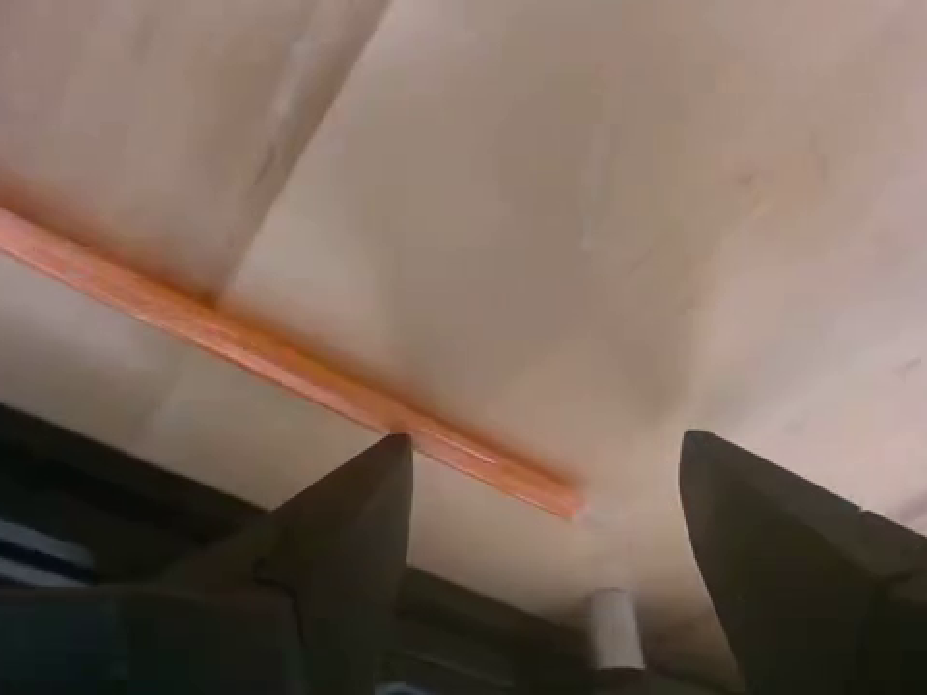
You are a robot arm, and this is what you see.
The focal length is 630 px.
the orange strip at (x=230, y=336) depth = 10.2 cm
planar TCP move to the orange strip at (x=230, y=336) = Left: 5.3 cm, then up: 2.2 cm
